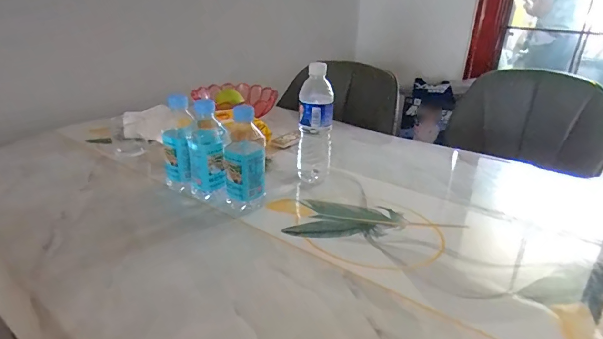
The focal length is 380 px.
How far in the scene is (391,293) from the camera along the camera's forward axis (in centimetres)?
47.2

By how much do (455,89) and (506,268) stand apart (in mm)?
1784

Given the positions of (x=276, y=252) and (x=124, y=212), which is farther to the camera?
(x=124, y=212)

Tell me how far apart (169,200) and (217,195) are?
8.8cm

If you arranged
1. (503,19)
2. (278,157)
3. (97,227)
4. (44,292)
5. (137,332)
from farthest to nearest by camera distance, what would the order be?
(503,19) → (278,157) → (97,227) → (44,292) → (137,332)

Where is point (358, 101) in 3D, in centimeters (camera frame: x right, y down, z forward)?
(20.3, -24.4, 134.6)

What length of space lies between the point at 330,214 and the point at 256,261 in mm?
183

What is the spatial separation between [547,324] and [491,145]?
110.9 cm

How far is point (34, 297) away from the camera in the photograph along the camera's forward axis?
17.51 inches

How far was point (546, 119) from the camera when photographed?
4.402ft

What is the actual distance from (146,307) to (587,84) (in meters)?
1.483

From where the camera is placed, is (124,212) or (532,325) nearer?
(532,325)

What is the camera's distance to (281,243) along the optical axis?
566mm

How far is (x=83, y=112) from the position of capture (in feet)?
3.277

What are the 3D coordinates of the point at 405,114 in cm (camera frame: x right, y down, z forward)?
(55.4, -29.3, 200.4)

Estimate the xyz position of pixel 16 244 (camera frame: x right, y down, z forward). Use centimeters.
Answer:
(-44.0, 11.6, 58.1)

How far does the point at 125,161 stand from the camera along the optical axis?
0.879m

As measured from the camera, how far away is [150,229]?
0.595 meters

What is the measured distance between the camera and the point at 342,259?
0.537 metres

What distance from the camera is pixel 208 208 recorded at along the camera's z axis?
25.91 inches

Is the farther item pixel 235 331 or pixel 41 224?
pixel 41 224

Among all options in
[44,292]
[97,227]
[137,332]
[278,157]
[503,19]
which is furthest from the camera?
[503,19]

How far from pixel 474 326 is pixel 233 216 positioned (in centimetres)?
39.4
